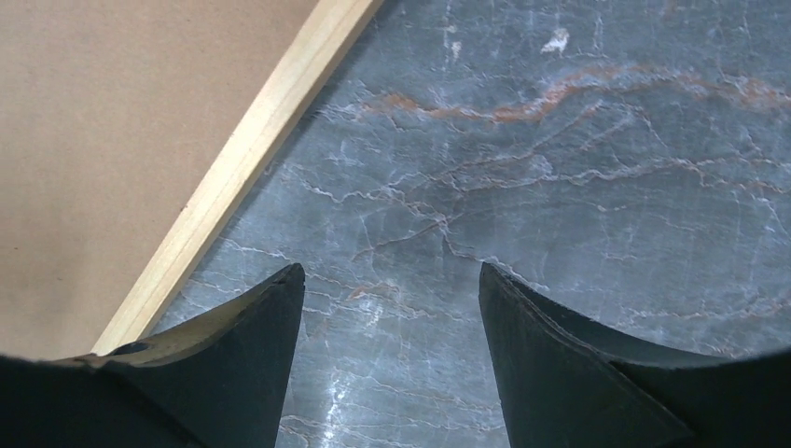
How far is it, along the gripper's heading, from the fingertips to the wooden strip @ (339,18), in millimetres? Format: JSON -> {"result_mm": 78}
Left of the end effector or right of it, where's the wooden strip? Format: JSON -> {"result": "left"}
